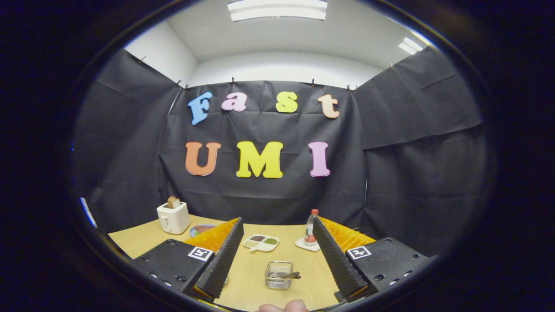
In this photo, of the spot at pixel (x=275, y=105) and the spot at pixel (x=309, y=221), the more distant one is the spot at pixel (x=275, y=105).
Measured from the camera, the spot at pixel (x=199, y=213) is 0.91 m away.
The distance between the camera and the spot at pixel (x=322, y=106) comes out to 1.21 m.
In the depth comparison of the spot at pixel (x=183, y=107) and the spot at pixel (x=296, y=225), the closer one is the spot at pixel (x=296, y=225).
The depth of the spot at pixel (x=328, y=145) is 1.12 m.
